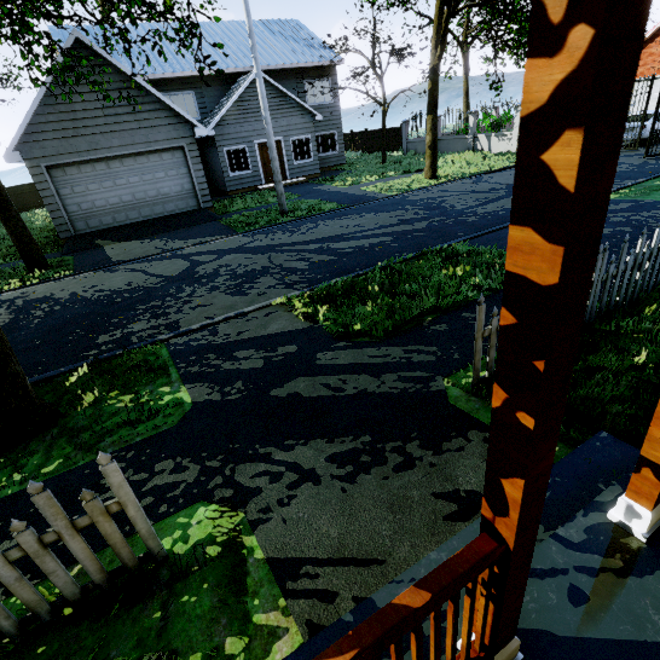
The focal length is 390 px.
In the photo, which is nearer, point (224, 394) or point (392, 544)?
point (392, 544)

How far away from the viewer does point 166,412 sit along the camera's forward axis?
181 inches

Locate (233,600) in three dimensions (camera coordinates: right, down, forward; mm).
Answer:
(-642, 1808, 2477)

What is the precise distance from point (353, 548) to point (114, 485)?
167 centimetres

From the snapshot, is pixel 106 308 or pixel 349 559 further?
pixel 106 308

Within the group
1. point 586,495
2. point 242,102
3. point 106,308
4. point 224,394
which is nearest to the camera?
point 586,495

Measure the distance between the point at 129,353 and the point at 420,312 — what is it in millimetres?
4731

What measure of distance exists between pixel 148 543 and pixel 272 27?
3275cm

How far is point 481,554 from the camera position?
1207 mm

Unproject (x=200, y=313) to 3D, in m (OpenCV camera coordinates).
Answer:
(-2.56, -0.30, 7.64)

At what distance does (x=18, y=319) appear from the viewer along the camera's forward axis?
8.71 metres

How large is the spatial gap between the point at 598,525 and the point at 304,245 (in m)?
9.91

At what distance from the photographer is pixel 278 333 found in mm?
6203

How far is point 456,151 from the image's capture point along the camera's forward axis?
82.3ft

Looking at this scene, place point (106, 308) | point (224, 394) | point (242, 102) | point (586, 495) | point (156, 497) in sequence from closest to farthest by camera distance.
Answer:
point (586, 495), point (156, 497), point (224, 394), point (106, 308), point (242, 102)

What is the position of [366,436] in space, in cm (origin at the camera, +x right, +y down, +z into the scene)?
(36, 106, 374)

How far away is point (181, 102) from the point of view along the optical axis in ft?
73.8

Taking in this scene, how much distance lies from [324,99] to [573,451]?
28554mm

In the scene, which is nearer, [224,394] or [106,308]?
[224,394]

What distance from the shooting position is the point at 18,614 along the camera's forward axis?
98.9 inches

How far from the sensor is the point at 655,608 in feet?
5.84

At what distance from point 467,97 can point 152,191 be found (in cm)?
2677

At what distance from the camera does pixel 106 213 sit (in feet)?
51.3
